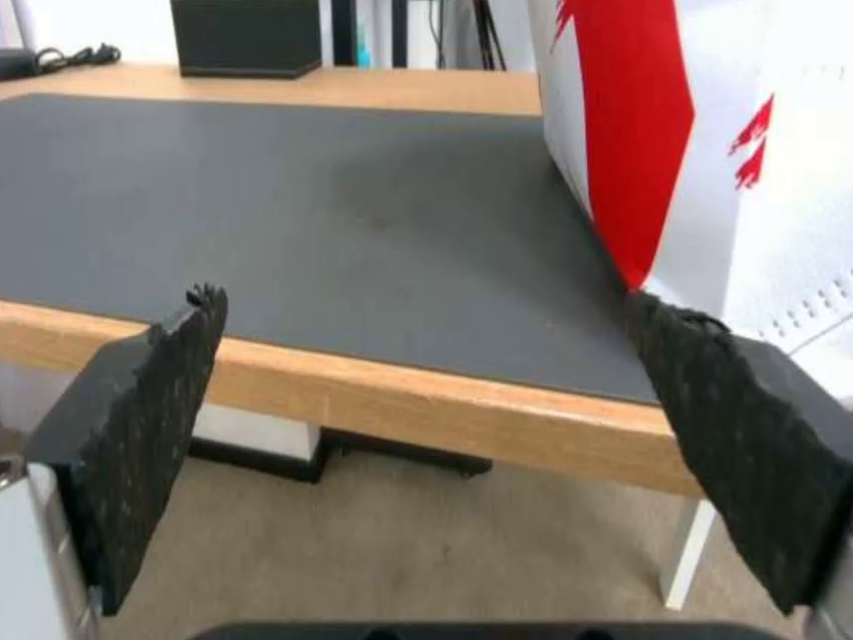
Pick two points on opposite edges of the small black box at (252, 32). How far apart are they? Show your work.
Physical size ≈ 22.5 cm
Edge pixels: (175, 34), (318, 31)
Apparent size = √((318 − 175)² + (34 − 31)²) = 143 px
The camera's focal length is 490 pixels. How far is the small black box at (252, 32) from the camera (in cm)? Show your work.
Depth = focal length × physical size / apparent size = 490 × 22.5 / 143 = 77.1 cm
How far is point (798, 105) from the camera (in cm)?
16.4
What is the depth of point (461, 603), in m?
0.991
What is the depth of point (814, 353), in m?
0.191
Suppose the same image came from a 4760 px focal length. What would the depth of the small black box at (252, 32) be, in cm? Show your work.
Depth = focal length × physical size / apparent size = 4760 × 22.5 / 143 = 749.0 cm
